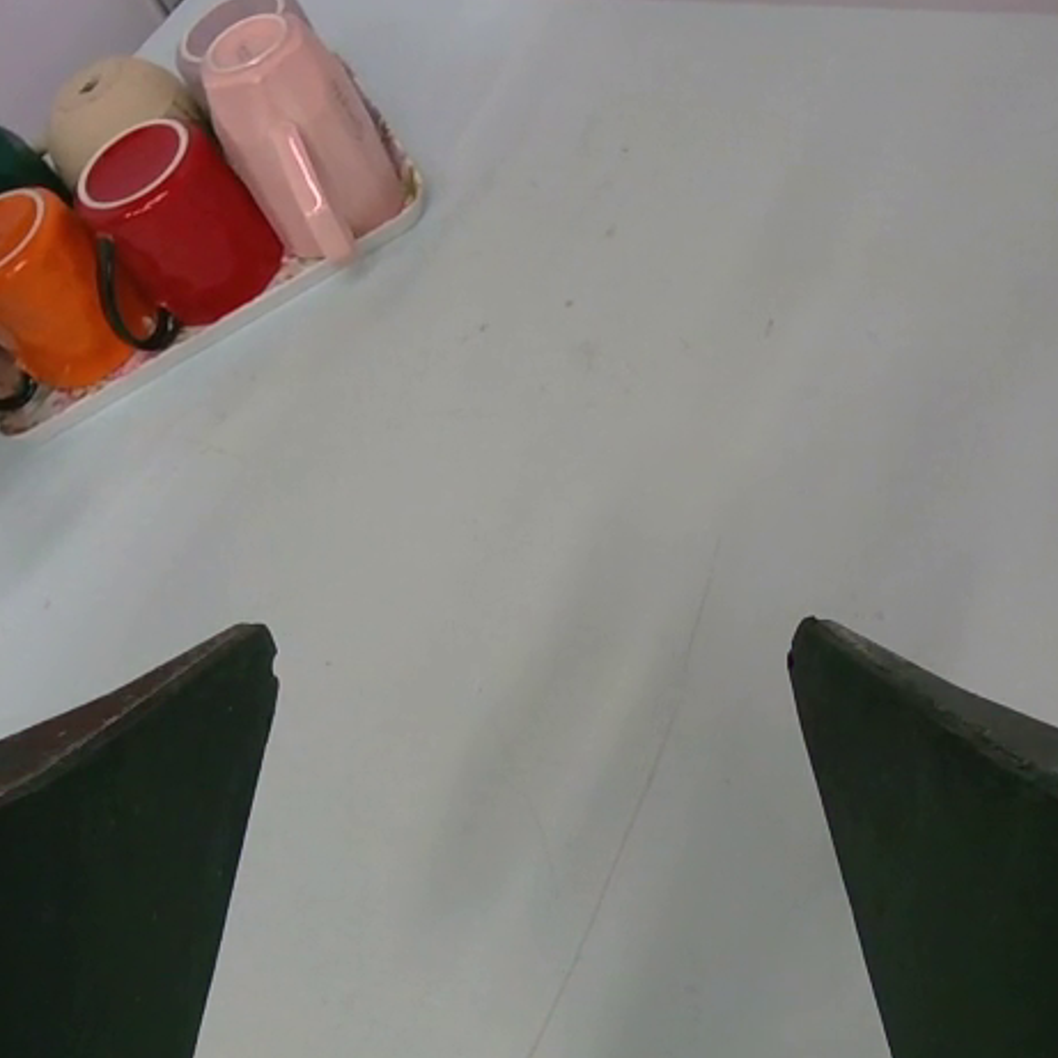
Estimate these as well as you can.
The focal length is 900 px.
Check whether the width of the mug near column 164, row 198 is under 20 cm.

Yes

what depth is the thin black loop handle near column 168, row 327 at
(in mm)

526 mm

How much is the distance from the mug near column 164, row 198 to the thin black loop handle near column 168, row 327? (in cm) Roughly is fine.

8 cm

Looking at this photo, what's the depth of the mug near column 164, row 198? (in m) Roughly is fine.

0.47 m

